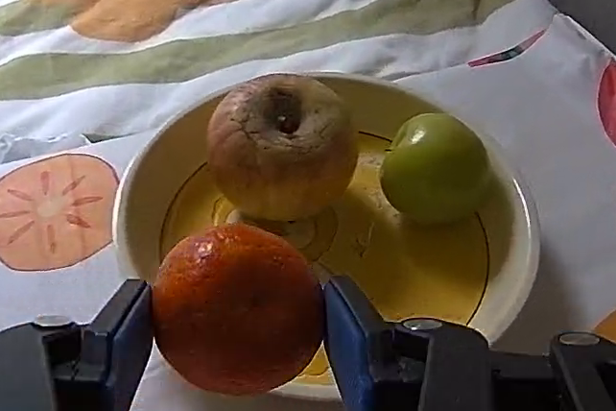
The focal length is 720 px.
Would a gripper nudging the green apple straight to the image's closest side edge push it left or right?
Right

After a vertical flip of this frame, where would the green apple appear: left or right?
Right

